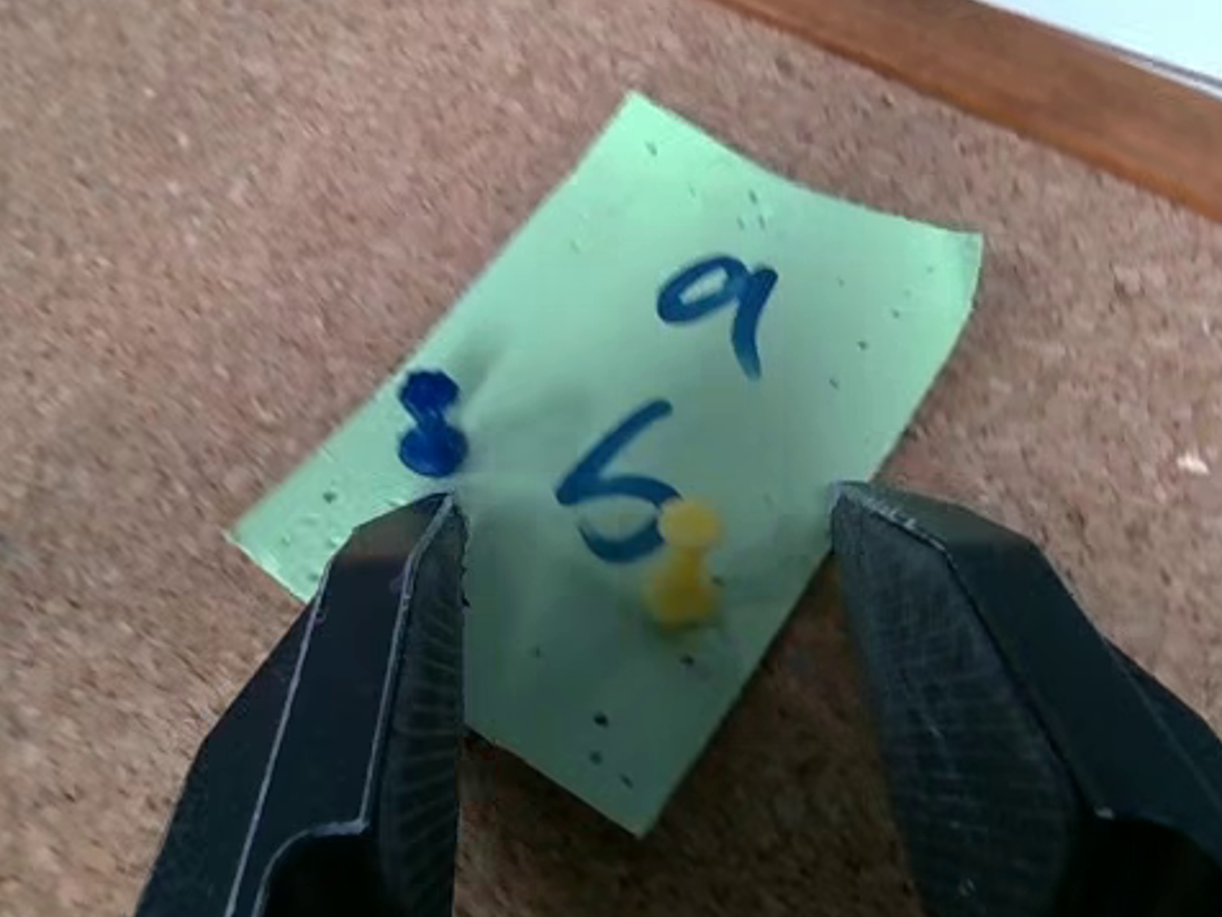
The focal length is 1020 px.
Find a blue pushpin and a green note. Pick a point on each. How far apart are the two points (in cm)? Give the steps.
Blue pushpin: at (430, 448), depth: about 10.9 cm
Green note: at (768, 371), depth: about 11.3 cm
Offset in the image plane: about 3.8 cm
Depth offset = 11.3 - 10.9 = 0.4 cm
Straight-line distance = sqrt(offset in the image plane^2 + depth offset^2) = sqrt(3.8^2 + 0.4^2) = 3.8 cm
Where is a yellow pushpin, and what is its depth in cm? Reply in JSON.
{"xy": [681, 599], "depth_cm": 10.1}
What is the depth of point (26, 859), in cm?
9.4
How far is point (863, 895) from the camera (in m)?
0.09
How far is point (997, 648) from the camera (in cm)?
7.1
